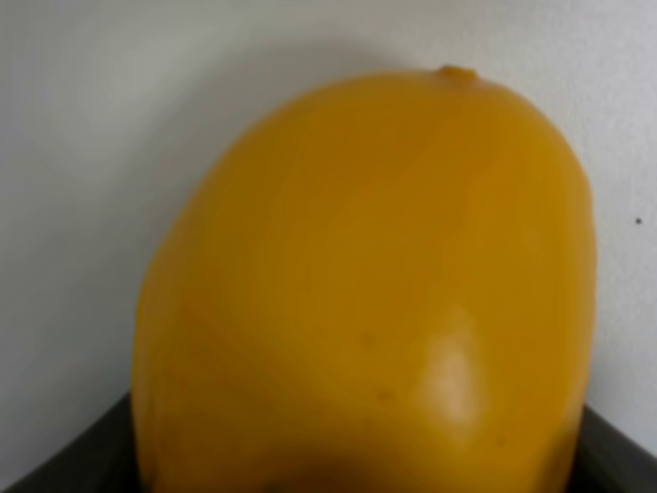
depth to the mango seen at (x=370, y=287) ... 7.0 cm
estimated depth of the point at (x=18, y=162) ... 10.7 cm
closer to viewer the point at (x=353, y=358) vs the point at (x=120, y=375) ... The point at (x=353, y=358)
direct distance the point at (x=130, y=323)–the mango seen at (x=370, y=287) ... 6.3 cm
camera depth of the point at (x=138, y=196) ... 10.8 cm
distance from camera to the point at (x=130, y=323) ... 11.7 cm
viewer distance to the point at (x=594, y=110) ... 10.0 cm
